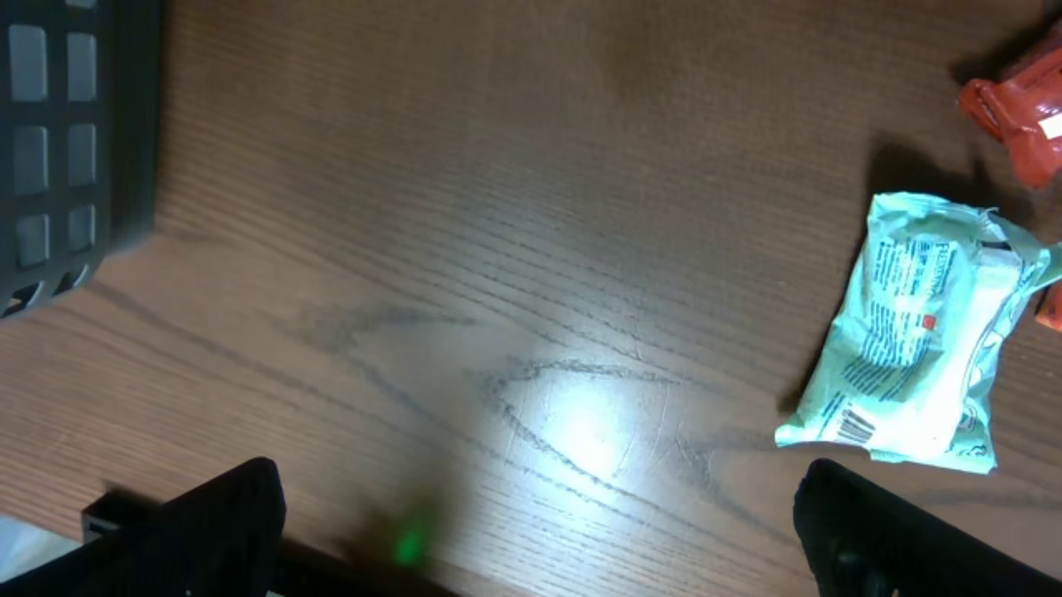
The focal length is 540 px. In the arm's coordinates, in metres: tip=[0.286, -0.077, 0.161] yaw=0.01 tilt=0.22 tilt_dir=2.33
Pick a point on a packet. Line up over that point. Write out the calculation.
Packet: pixel (949, 271)
Going straight down, the gripper lands at: (588, 266)
Offset right in the picture: about 0.135 m
Offset up in the picture: about 0.016 m
Picture right, in the arm's axes = (cos(yaw), sin(yaw)) = (cos(0.01), sin(0.01)) = (1.000, 0.010)
Picture up, in the arm's axes = (-sin(yaw), cos(yaw)) = (-0.010, 1.000)
Move = offset right * picture right + offset up * picture up = 0.135 * (1.000, 0.010) + 0.016 * (-0.010, 1.000) = (0.135, 0.017) m
Target = tip + move = (0.286, -0.077) + (0.135, 0.017) = (0.421, -0.060) m
Distance to move = sqrt(0.135^2 + 0.017^2) = 0.136 m
Lined up to begin with (within 0.02 m)? 0.136 >= 0.02, so no
